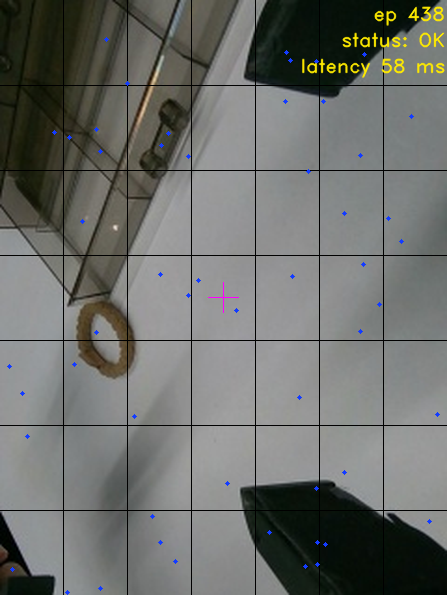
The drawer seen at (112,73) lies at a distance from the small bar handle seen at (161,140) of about 7 centimetres.
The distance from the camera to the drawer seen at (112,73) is 24 centimetres.
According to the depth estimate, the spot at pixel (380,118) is 15 centimetres from the camera.
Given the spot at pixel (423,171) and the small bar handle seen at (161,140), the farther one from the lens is the small bar handle seen at (161,140).
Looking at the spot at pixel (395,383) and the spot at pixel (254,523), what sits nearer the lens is the spot at pixel (254,523).
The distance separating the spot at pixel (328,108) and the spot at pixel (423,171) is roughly 5 centimetres.
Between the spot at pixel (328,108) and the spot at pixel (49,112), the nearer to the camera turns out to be the spot at pixel (328,108).
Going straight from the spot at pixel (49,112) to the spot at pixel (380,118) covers 22 centimetres.
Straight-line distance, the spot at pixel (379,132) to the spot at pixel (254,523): 14 centimetres.
